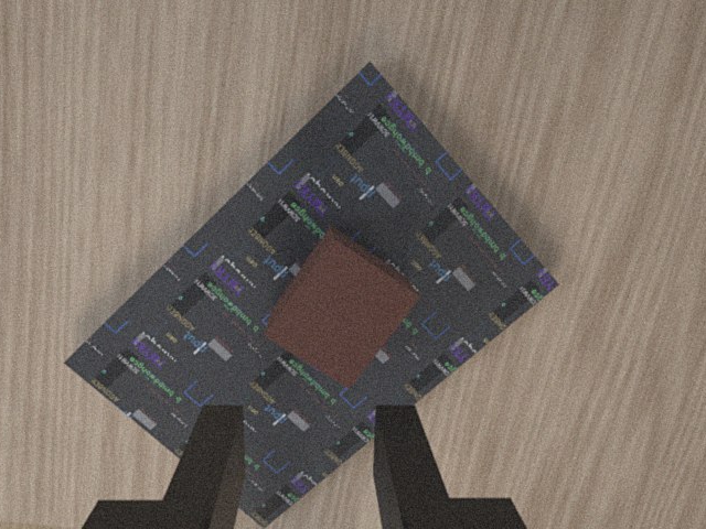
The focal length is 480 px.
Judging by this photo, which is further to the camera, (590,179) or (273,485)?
(273,485)

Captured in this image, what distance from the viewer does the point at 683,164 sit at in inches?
10.09

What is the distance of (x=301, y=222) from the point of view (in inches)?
9.37

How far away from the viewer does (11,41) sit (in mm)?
216

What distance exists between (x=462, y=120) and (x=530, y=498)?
22.9 cm

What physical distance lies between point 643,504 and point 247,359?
261 mm

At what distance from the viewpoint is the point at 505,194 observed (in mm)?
253

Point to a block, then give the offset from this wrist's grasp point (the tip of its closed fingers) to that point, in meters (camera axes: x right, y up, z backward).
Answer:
(340,308), offset (0.007, 0.032, -0.076)

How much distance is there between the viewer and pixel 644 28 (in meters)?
0.238

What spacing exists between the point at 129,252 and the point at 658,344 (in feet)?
0.962

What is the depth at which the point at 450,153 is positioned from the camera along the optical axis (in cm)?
24.5

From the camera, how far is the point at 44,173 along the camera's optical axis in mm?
231

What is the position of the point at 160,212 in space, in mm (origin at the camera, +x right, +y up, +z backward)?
(-98, 27, -241)

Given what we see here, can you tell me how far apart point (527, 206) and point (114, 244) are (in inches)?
8.42

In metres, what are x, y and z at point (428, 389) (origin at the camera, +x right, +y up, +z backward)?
(0.041, -0.068, -0.267)

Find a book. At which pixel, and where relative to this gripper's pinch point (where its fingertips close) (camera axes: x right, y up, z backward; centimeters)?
[259, 251], offset (-3.4, 5.7, -9.9)

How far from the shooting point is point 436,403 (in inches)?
11.04

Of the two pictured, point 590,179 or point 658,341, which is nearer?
point 590,179
